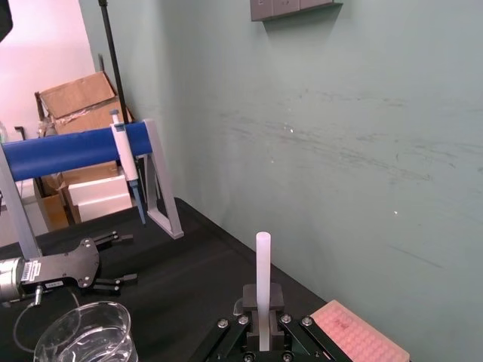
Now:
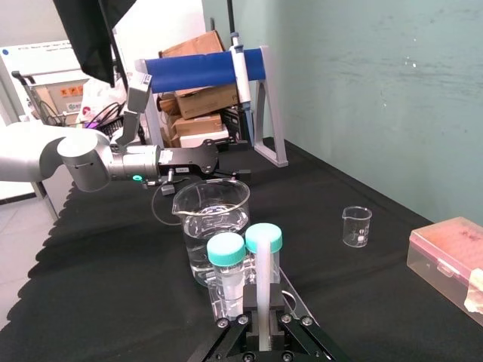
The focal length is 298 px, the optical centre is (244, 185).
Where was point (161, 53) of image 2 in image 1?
[38, 94]
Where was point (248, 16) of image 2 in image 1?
[138, 61]
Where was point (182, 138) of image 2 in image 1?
[71, 187]
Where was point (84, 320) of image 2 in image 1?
out of view
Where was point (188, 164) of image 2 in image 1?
[61, 277]
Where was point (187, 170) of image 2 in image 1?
[61, 283]
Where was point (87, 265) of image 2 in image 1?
out of view
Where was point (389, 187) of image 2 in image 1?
[284, 235]
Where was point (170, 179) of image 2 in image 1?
[37, 302]
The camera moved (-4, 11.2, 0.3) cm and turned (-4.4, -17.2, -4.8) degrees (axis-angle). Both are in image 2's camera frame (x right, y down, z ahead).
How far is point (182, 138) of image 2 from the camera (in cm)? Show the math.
Match in image 1: (71, 187)
Lens distortion: small
With the camera's turn undone = (71, 187) rotated by (4.4, 17.2, 4.8) degrees = (176, 156)
Parallax in y = 156 − 138 = 18 px
Pixels from centre = 156 − 185 = -29 px
Depth = (focal length × move down − pixels from centre × move ahead) / parallax = (298 × 11.2 − (-29) × 0.3) / 18 = (3337.6 − (-8.7)) / 18 = 3346.3 / 18 = 185.9 cm
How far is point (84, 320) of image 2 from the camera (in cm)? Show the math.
Match in image 1: out of view, so can't triangulate
Estimated depth ≈ 35.5 cm
